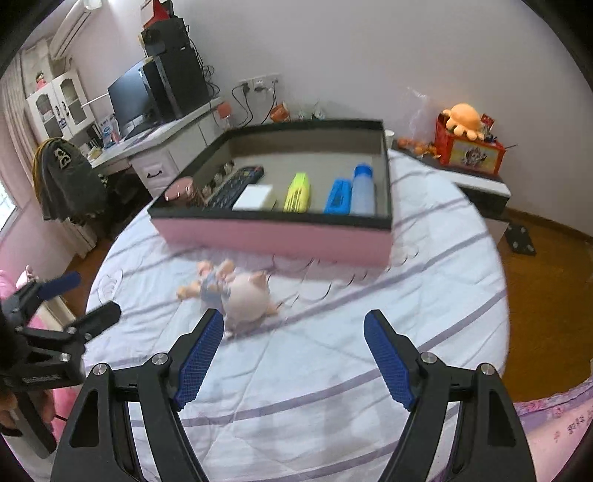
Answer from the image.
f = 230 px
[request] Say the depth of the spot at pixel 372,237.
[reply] 17.7 cm or so.
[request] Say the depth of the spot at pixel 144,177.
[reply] 92.1 cm or so.
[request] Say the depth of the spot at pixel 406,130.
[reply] 88.5 cm or so.
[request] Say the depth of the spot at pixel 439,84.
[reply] 66.5 cm or so.
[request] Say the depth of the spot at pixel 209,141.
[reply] 103.0 cm or so.
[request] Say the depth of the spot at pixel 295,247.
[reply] 21.5 cm or so.
